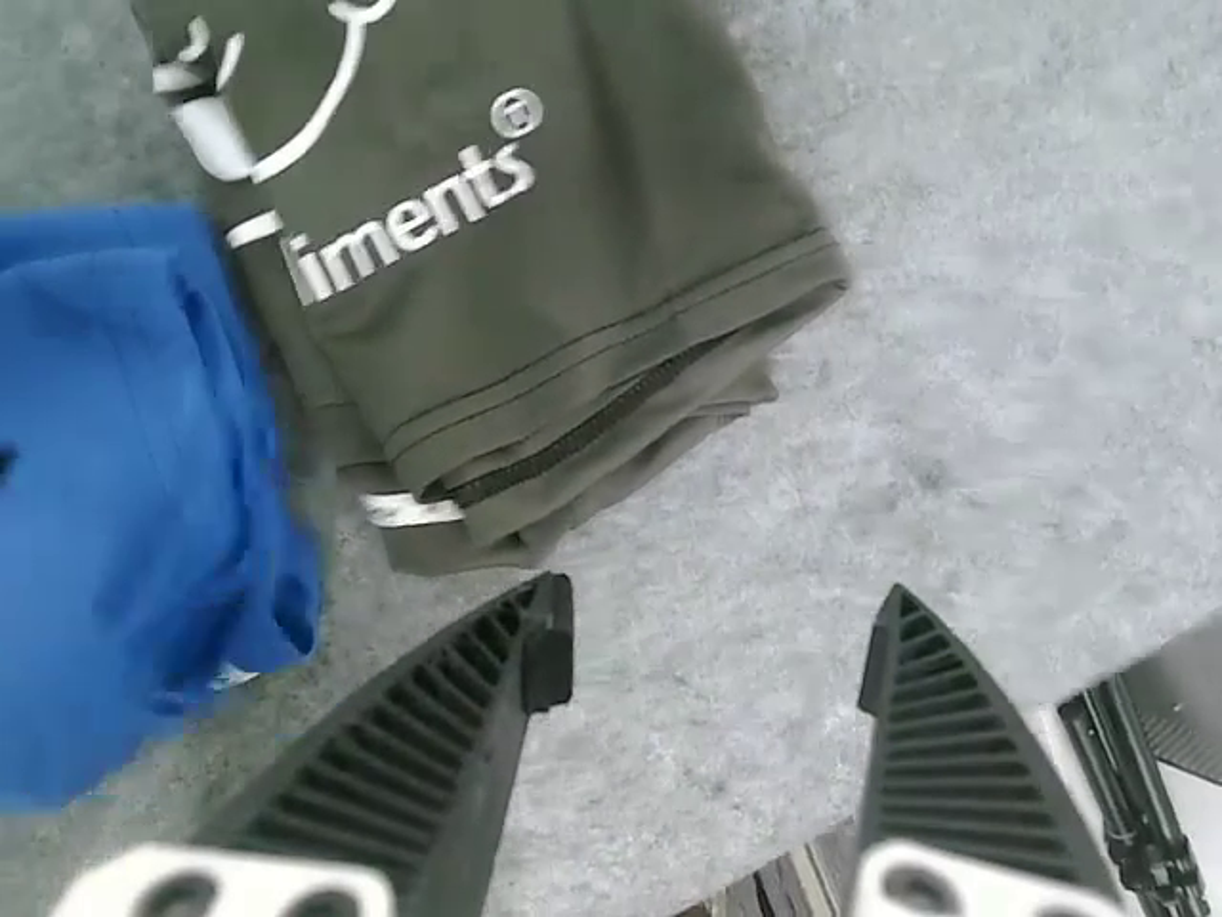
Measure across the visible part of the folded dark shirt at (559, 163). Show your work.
Actual size ≈ 15.7 cm
Opposite edges: (259, 320), (741, 68)
Size in the image = √((741 − 259)² + (320 − 68)²) = 544 px
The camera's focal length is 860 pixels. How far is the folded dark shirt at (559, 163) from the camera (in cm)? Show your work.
Depth = focal length × actual size / size in the image = 860 × 15.7 / 544 = 24.8 cm
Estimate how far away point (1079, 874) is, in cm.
7.7
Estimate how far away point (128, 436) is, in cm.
21.2
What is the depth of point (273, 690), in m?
0.26
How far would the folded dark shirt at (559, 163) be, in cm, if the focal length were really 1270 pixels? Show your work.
Depth = focal length × actual size / size in the image = 1270 × 15.7 / 544 = 36.7 cm
